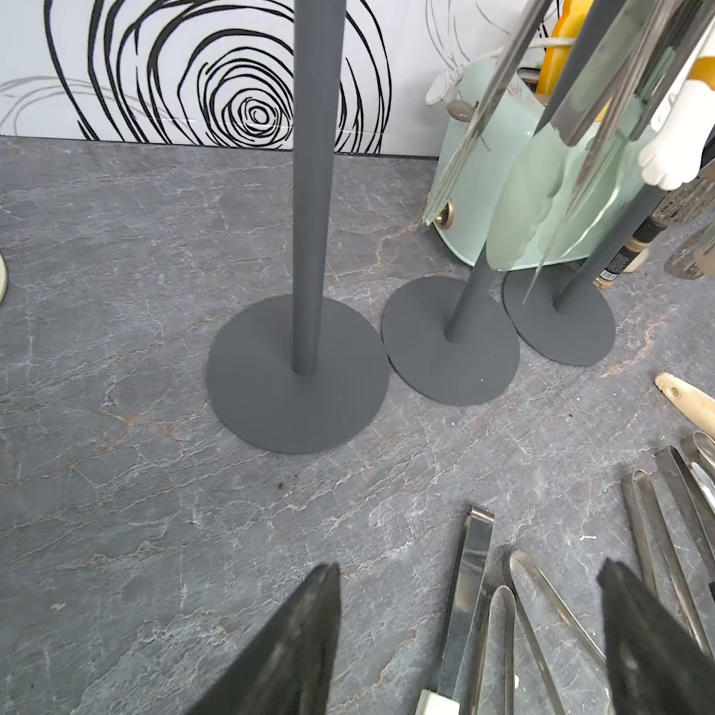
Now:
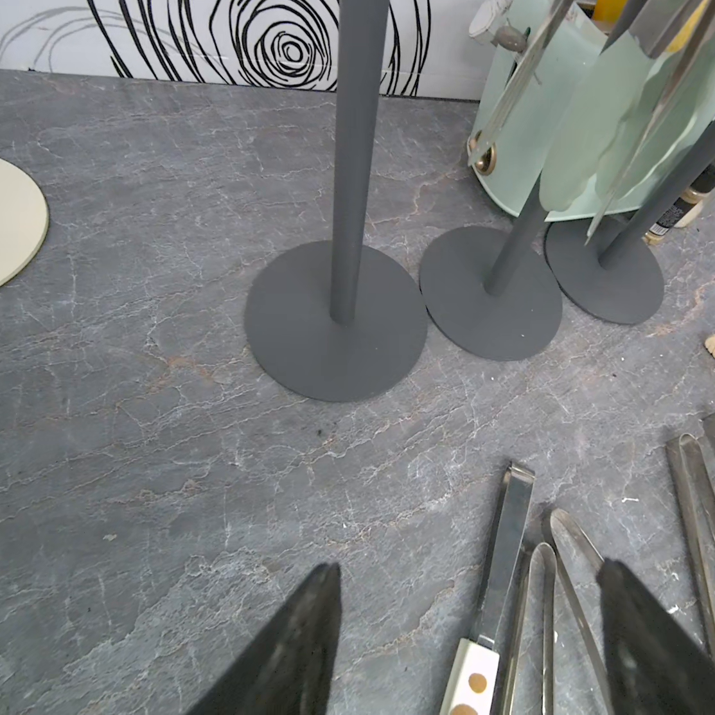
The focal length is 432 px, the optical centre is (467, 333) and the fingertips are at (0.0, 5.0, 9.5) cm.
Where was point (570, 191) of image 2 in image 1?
[510, 253]
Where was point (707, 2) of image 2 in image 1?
[613, 100]
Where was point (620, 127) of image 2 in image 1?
[548, 201]
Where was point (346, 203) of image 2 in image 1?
[305, 259]
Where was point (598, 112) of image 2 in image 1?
[529, 187]
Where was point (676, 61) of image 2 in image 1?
[594, 146]
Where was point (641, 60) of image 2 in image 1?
[561, 147]
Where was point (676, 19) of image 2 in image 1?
[587, 116]
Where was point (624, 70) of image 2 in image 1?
[548, 154]
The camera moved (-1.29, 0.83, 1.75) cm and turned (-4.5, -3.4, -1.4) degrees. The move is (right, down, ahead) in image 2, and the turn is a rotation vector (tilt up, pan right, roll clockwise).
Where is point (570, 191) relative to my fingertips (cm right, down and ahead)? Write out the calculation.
In image 1: (510, 253)
Lens distortion: small
Corrected for the turn = (510, 253) rotated by (4.5, 3.4, 1.4) degrees = (540, 218)
Parallax in x = 540 - 570 = -30 px
Pixels from centre = 540 - 467 = 73 px
Depth = (focal length * move right - pixels from centre * move ahead) / parallax = (432 * (-1.29) - 73 * 1.75) / (-30) = (-557.28 - 127.75) / (-30) = -685.03 / (-30) = 22.8 cm
Right of the camera: about 5.4 cm
Down from the camera: about -7.1 cm
Offset = (right, down, depth) - fingertips = (5.4, -7.1, 22.8) - (0.0, 5.0, 9.5) = (5.4, -12.1, 13.3) cm
Is that point where the fingertips would close? no
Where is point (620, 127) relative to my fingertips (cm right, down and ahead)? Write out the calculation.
In image 1: (548, 201)
Lens distortion: small
Corrected for the turn = (548, 201) rotated by (4.5, 3.4, 1.4) degrees = (581, 163)
Parallax in x = 581 - 620 = -39 px
Pixels from centre = 581 - 467 = 114 px
Depth = (focal length * move right - pixels from centre * move ahead) / parallax = (432 * (-1.29) - 114 * 1.75) / (-39) = (-557.28 - 199.5) / (-39) = -756.78 / (-39) = 19.4 cm
Right of the camera: about 6.9 cm
Down from the camera: about -8.7 cm
Offset = (right, down, depth) - fingertips = (6.9, -8.7, 19.4) - (0.0, 5.0, 9.5) = (6.9, -13.7, 9.9) cm
Is that point where the fingertips would close? no
